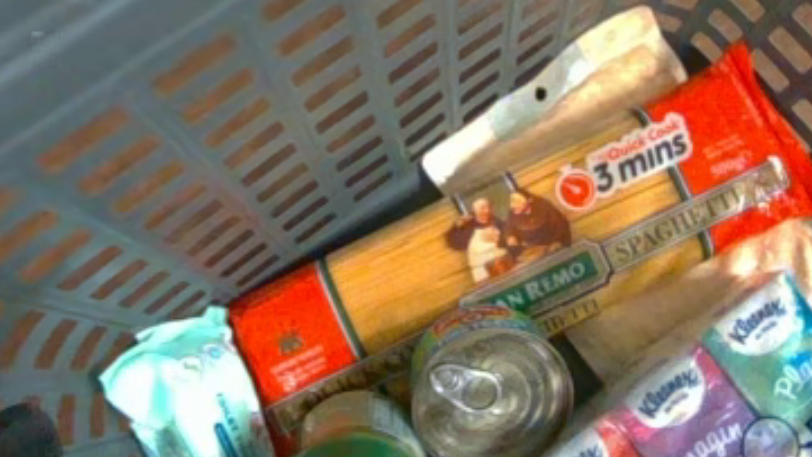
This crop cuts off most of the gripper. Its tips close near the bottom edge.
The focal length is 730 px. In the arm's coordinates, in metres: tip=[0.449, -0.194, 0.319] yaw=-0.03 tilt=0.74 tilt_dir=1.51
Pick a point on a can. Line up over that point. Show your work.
Can: at (491, 406)
Spot straight below the gripper: (441, 409)
Offset right in the picture: about 0.023 m
Offset up in the picture: about 0.002 m
Picture right, in the arm's axes = (cos(yaw), sin(yaw)) = (cos(-0.03), sin(-0.03)) = (1.000, -0.030)
Picture up, in the arm's axes = (-sin(yaw), cos(yaw)) = (0.030, 1.000)
Move = offset right * picture right + offset up * picture up = 0.023 * (1.000, -0.030) + 0.002 * (0.030, 1.000) = (0.023, 0.001) m
Target = tip + move = (0.449, -0.194) + (0.023, 0.001) = (0.472, -0.193) m
Length of the move = sqrt(0.023^2 + 0.001^2) = 0.023 m
Lined up already (within 0.02 m)? 0.023 >= 0.02, so no
